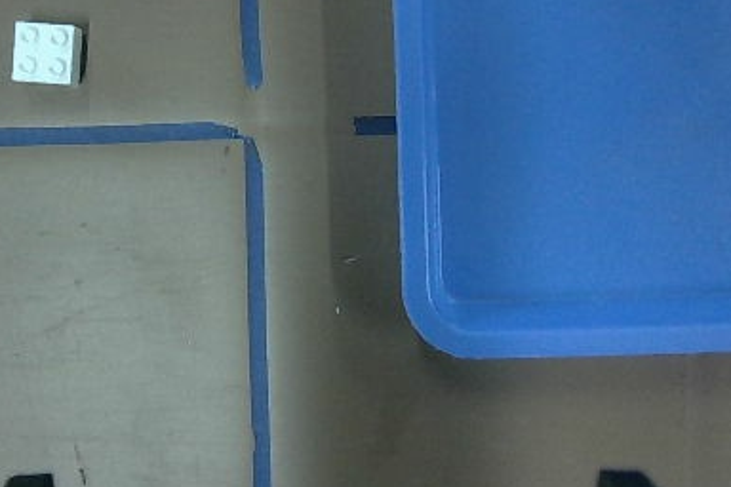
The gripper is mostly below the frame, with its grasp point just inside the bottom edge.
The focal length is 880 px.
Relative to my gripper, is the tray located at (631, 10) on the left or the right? right
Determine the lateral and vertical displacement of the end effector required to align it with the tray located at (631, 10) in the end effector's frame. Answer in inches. right 7.3 inches, up 4.1 inches
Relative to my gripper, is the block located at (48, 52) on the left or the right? left
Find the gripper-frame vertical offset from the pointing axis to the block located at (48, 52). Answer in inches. up 3.2 inches
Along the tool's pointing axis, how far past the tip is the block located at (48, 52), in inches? 13.0 inches
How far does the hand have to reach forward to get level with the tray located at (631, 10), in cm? 33.4 centimeters
